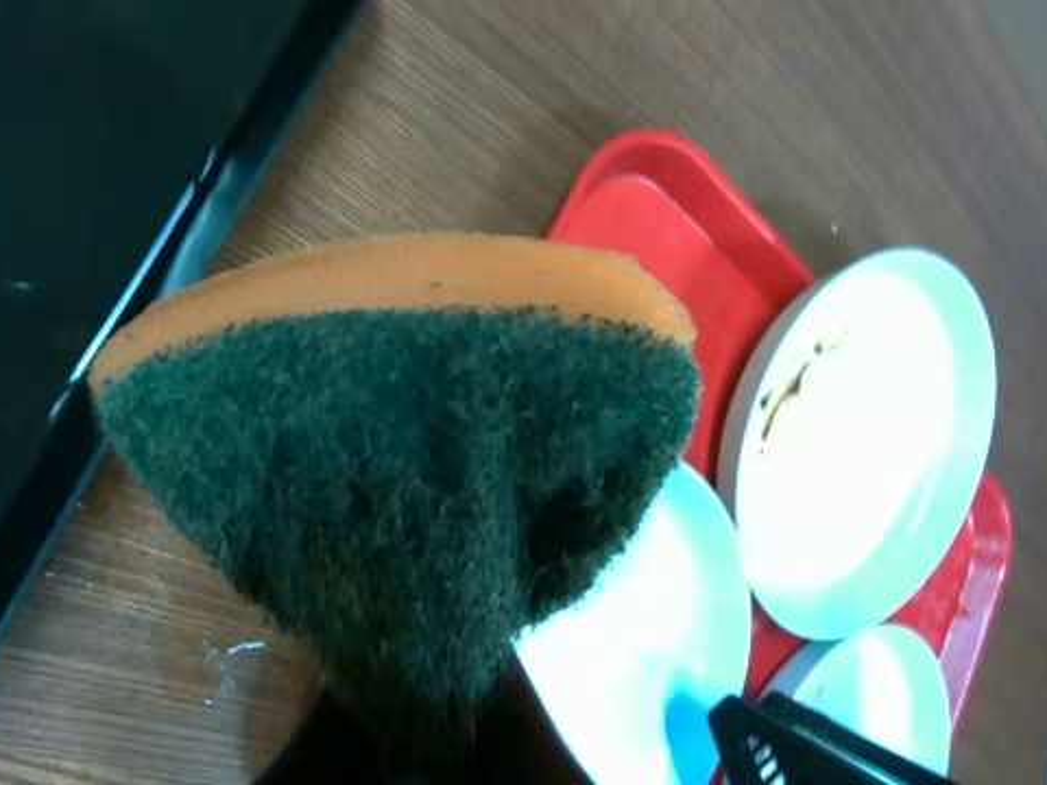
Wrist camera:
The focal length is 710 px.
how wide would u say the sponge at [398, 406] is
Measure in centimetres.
~4.8 centimetres
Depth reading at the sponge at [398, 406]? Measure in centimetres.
~6.2 centimetres
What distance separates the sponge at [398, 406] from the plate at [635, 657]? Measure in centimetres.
~27.3 centimetres
